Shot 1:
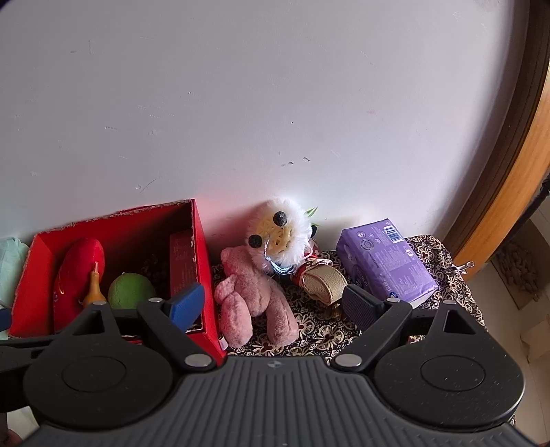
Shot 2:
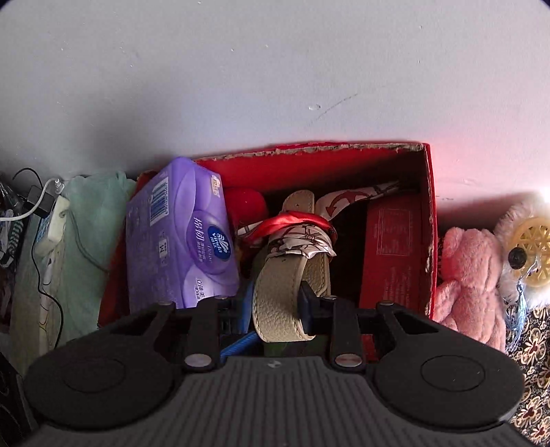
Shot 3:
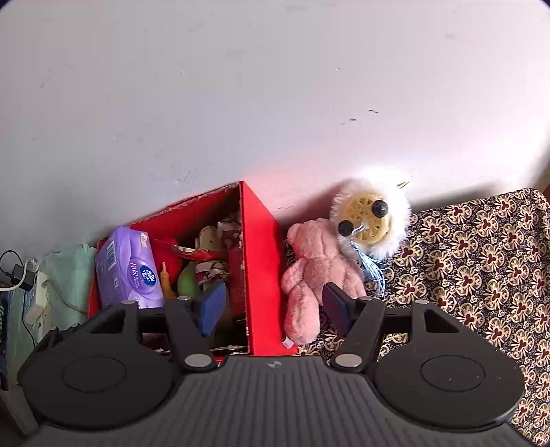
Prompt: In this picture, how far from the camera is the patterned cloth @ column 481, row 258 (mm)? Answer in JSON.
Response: {"answer_mm": 247}

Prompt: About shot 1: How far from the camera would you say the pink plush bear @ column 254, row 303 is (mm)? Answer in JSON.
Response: {"answer_mm": 305}

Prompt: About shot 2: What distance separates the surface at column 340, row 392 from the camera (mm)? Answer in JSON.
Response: {"answer_mm": 44}

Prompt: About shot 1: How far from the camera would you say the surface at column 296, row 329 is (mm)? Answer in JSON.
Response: {"answer_mm": 302}

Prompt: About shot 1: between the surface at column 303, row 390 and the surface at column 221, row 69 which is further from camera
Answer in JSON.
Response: {"answer": "surface at column 221, row 69"}

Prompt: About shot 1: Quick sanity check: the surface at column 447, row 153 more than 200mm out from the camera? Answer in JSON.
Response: {"answer": true}

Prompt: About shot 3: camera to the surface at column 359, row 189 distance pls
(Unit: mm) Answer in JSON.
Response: {"answer_mm": 281}

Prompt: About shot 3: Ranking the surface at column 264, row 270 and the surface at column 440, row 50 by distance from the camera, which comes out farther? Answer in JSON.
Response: {"answer": "surface at column 264, row 270"}

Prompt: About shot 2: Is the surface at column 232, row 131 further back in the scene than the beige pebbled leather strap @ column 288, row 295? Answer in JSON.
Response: {"answer": true}

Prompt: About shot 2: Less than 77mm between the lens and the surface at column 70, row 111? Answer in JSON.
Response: {"answer": false}

